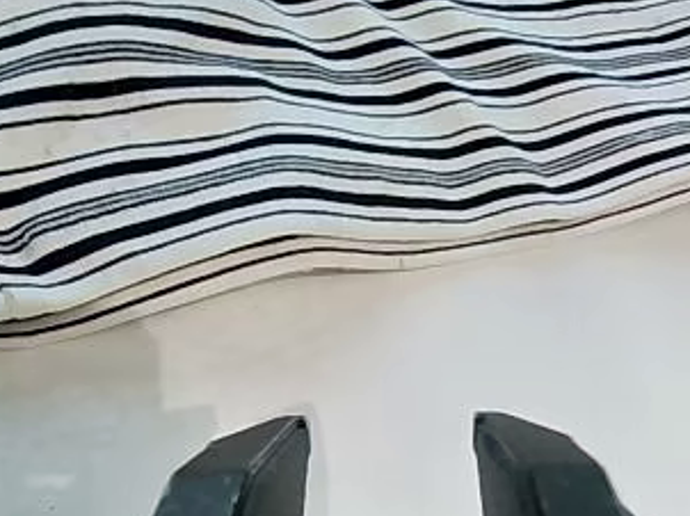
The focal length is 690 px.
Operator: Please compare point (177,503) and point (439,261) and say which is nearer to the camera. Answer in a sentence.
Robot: Between point (177,503) and point (439,261), the lens is nearest to point (177,503).
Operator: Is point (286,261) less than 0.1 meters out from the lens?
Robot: No
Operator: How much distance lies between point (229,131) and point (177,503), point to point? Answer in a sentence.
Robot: The vector from point (229,131) to point (177,503) has a length of 0.131 meters.
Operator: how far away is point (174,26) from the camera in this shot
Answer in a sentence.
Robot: Measured from the camera, point (174,26) is 0.199 meters away.
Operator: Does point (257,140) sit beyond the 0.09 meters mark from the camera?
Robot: Yes
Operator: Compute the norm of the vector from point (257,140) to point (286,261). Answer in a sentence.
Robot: From point (257,140) to point (286,261) it is 0.034 meters.
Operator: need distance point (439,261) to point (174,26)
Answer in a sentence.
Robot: Measured in 3D, the distance from point (439,261) to point (174,26) is 0.092 meters.
